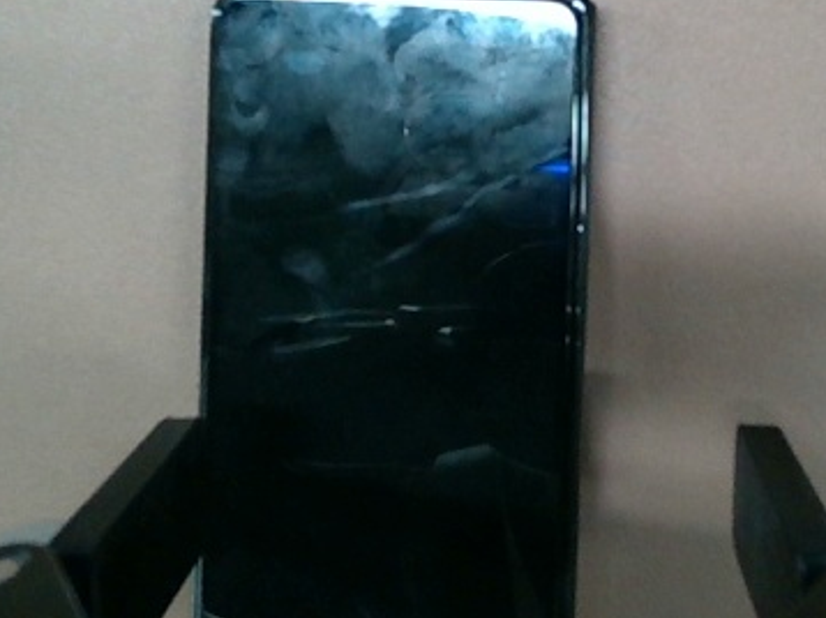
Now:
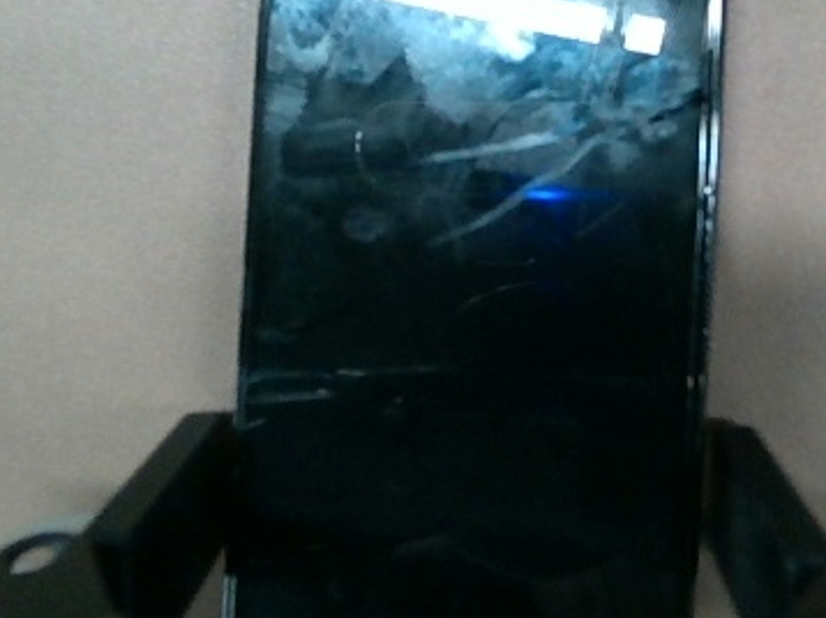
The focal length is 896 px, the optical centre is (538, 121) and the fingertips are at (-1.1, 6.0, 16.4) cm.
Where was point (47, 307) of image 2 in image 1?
[34, 282]
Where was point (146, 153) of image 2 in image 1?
[122, 148]
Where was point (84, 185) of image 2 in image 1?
[67, 177]
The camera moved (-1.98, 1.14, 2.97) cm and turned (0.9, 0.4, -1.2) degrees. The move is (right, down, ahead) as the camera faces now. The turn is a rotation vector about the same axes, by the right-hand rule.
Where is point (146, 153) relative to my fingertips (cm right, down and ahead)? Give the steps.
Same point in image 1: (122, 148)
Lens distortion: small
Without the rotation = (122, 148) rotated by (-0.9, -0.4, 1.2) degrees = (114, 153)
Parallax in x = 114 - 146 = -32 px
Pixels from centre = 114 - 538 = -424 px
Depth = (focal length · move right - pixels from centre · move ahead) / parallax = (896 · (-1.98) - (-424) · 2.97) / (-32) = (-1774.08 - (-1259.28)) / (-32) = -514.8 / (-32) = 16.1 cm
Right of the camera = (x - centre x) · depth / focal length = (146 - 538) · 16.1 / 896 = -7.0 cm
Down from the camera = (y - centre y) · depth / focal length = (153 - 121) · 16.1 / 896 = 0.6 cm
From the fingertips = (right, down, depth) - fingertips = (-7.0, 0.6, 16.1) - (-1.1, 6.0, 16.4) = (-5.9, -5.4, -0.3) cm
Would closing now pinch that exact spot? no
